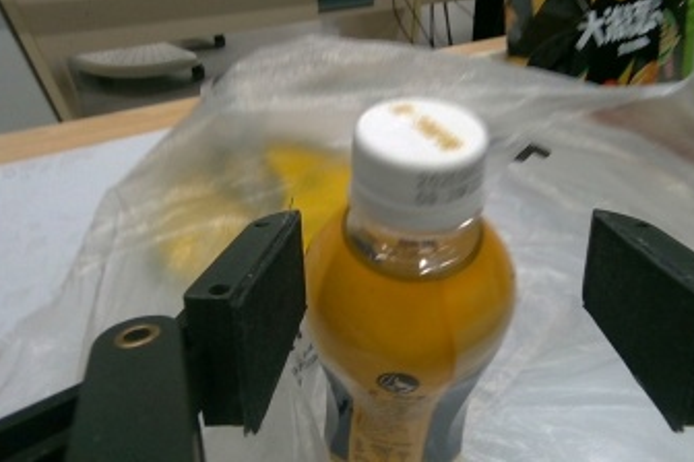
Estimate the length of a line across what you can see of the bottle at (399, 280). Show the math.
Physical size ≈ 4.7 cm
Edge pixels: (308, 280), (513, 280)
Apparent size = 513 - 308 = 205 px
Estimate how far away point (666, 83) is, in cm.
45.5
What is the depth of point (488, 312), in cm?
9.5
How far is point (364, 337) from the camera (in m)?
0.09
